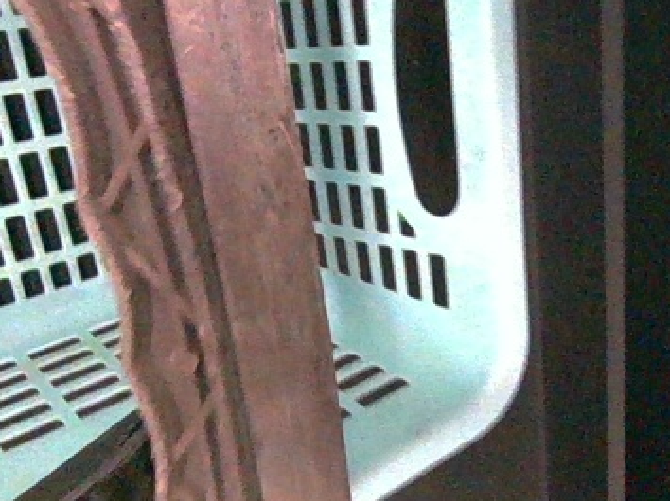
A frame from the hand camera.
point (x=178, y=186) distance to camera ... 3.5 inches
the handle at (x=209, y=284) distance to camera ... 3.6 inches
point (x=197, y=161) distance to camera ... 3.5 inches
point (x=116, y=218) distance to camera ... 3.5 inches
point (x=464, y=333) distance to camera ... 12.7 inches
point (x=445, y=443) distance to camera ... 11.6 inches
